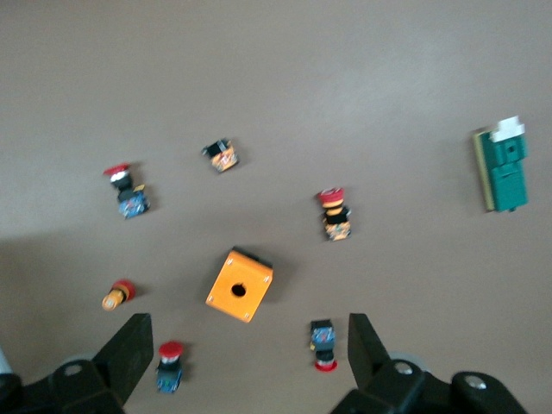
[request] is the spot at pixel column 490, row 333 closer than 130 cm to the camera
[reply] Yep
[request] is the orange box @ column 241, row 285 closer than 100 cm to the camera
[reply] Yep
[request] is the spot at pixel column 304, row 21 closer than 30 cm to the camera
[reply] Nope
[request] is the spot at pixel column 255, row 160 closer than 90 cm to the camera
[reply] Yep
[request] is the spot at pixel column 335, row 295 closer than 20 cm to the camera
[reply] Nope
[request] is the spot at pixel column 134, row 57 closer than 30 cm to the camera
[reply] Nope
